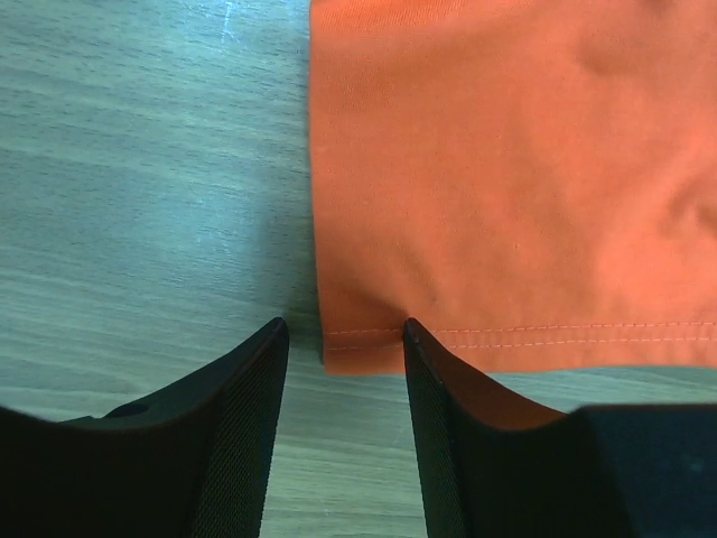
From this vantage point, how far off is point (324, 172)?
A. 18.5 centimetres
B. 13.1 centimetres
B

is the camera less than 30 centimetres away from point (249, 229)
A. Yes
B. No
A

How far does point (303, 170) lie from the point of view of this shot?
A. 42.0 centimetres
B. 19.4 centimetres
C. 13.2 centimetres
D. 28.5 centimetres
C

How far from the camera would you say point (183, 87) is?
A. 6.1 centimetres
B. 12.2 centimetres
B

